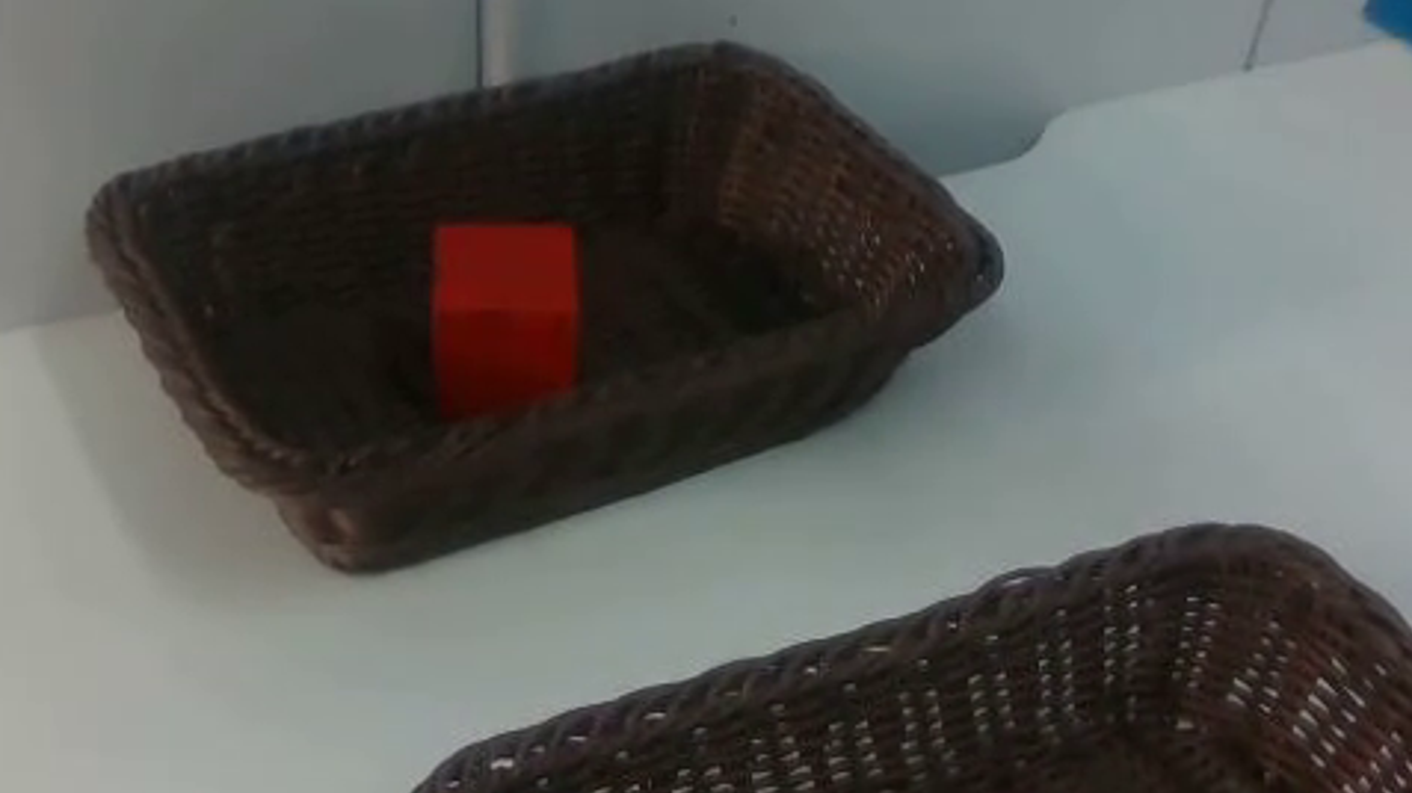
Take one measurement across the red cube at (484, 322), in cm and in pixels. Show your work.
Physical size: about 4.9 cm
Edges: (433, 322), (578, 322)
Apparent size = 578 - 433 = 145 px
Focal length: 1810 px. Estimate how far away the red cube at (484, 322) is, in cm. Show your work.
Distance = focal length * physical size / apparent size = 1810 * 4.9 / 145 = 61.2 cm
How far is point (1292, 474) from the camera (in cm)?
67.0
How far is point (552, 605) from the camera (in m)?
0.604
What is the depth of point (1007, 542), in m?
0.636
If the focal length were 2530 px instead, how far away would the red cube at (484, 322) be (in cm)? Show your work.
Distance = focal length * physical size / apparent size = 2530 * 4.9 / 145 = 85.5 cm
